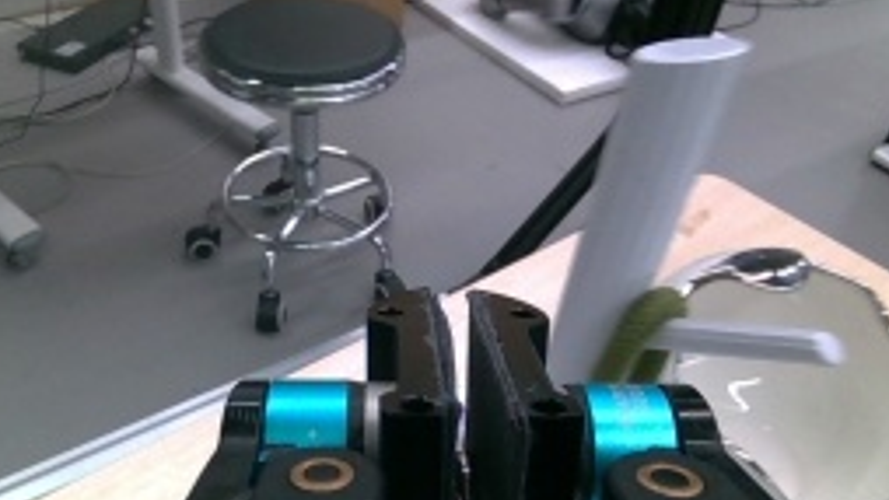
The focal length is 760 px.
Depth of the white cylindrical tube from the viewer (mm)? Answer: ~143 millimeters
